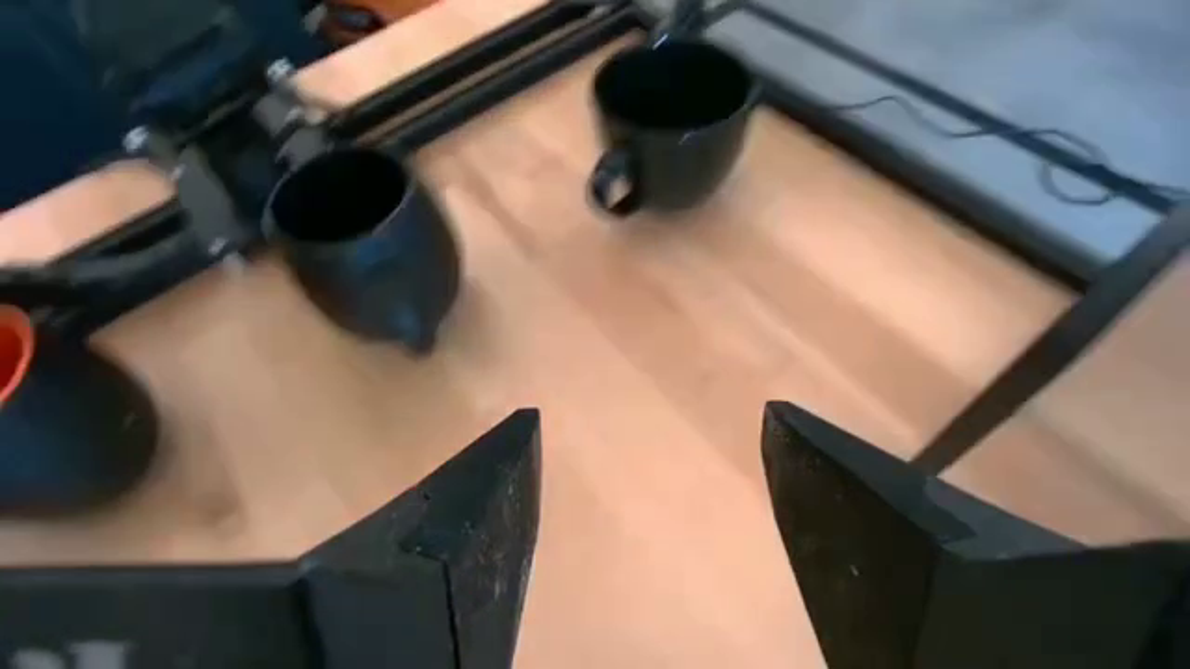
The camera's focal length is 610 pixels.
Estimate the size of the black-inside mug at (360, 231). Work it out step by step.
Physical size ≈ 13.0 cm
Edge pixels: (311, 160), (434, 339)
Size in pixels = √((434 - 311)² + (339 - 160)²) = 217 px
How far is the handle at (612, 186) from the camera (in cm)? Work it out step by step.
Physical size ≈ 4.4 cm
Edge pixels: (604, 155), (621, 216)
Size in pixels = √((621 - 604)² + (216 - 155)²) = 63 px
Depth = focal length × physical size / size in pixels = 610 × 4.4 / 63 = 42.6 cm
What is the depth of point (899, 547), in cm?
6.7
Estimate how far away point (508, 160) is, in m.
0.501
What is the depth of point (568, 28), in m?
0.572
